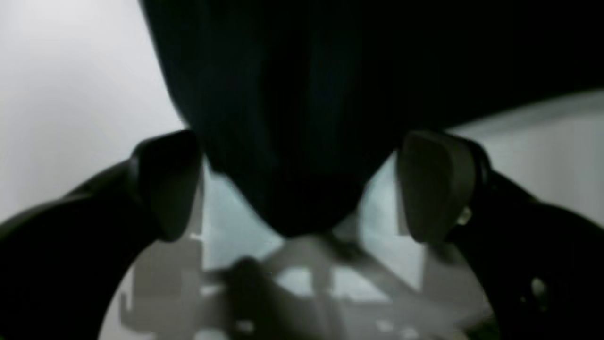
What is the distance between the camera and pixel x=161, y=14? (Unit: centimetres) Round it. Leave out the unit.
11
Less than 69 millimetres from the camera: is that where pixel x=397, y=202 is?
No
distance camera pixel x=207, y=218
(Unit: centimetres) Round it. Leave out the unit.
12
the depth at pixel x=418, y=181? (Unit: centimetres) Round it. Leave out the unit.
8
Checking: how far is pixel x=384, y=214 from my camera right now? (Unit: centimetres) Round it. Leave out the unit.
12
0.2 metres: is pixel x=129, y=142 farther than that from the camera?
No
